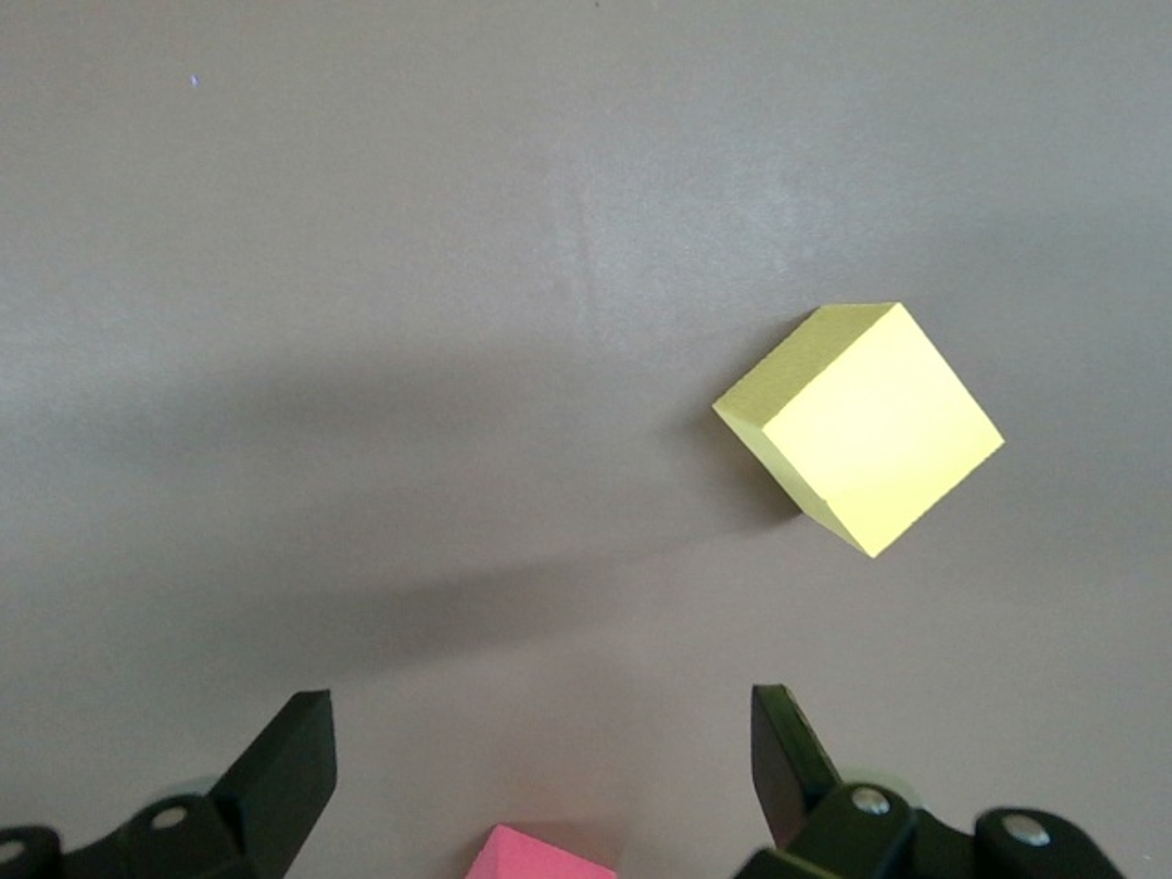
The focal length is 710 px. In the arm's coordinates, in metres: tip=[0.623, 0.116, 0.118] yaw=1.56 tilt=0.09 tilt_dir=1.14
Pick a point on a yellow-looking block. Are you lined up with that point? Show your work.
Yellow-looking block: pixel (861, 425)
Going straight down, the gripper lands at: (534, 544)
Offset right in the image ≈ 0.106 m
Offset up in the image ≈ 0.053 m
Image right, in the arm's axes = (cos(yaw), sin(yaw)) = (cos(1.56), sin(1.56)) = (0.011, 1.000)
Image up, in the arm's axes = (-sin(yaw), cos(yaw)) = (-1.000, 0.011)
Move = offset right · image right + offset up · image up = 0.106 · (0.011, 1.000) + 0.053 · (-1.000, 0.011) = (-0.052, 0.107) m
New position = tip + move = (0.623, 0.116) + (-0.052, 0.107) = (0.571, 0.223) m
Length of the move = √((-0.052)² + 0.107²) = 0.119 m
Lined up (within 0.02 m)? 0.119 ≥ 0.02, so no
